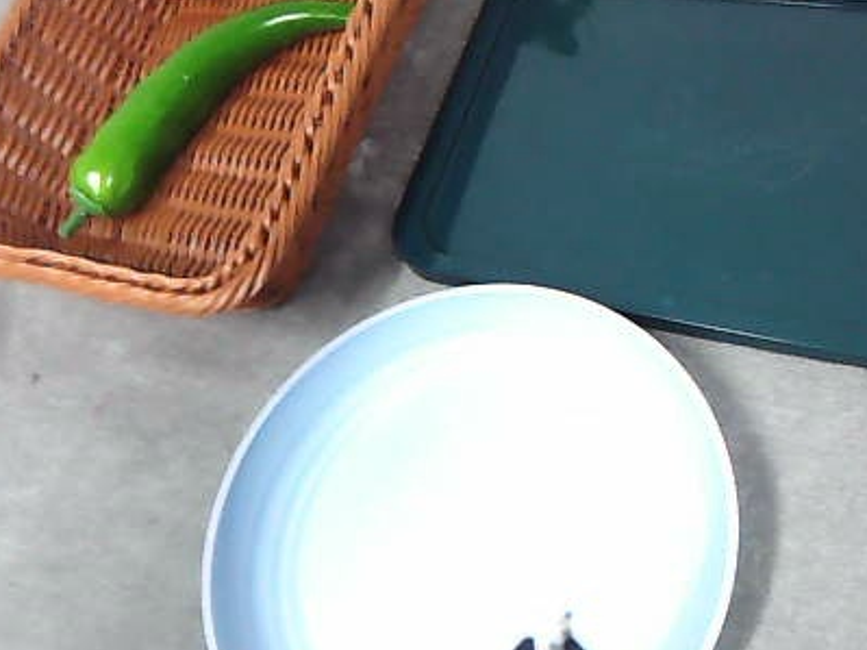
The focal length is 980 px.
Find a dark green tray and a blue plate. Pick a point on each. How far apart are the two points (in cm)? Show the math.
Dark green tray: pixel (770, 159), depth ≈ 38.5 cm
Blue plate: pixel (466, 520), depth ≈ 37.4 cm
Gap across the image ≈ 18.4 cm
Depth gap = 38.5 − 37.4 = 1.1 cm
Straight-line distance = √(gap across the image² + depth gap²) = √(18.4² + 1.1²) = 18.4 cm
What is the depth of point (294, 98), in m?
0.448
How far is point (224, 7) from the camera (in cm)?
48.4
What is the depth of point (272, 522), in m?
0.393
